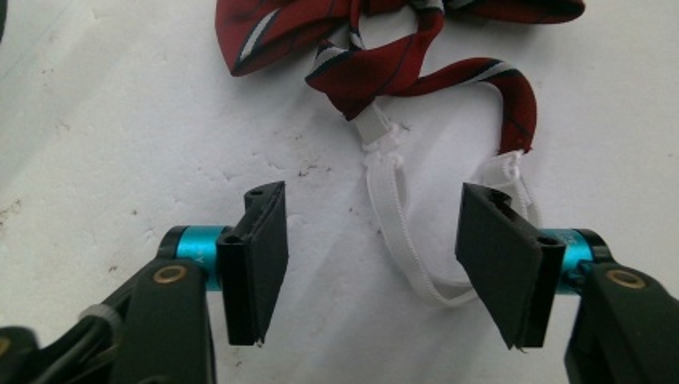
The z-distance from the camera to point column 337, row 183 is 12 centimetres.
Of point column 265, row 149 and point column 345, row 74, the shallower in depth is point column 345, row 74.
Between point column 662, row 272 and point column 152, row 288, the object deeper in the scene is point column 662, row 272.
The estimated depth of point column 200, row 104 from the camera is 13 centimetres.
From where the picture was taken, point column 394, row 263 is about 12 centimetres away.
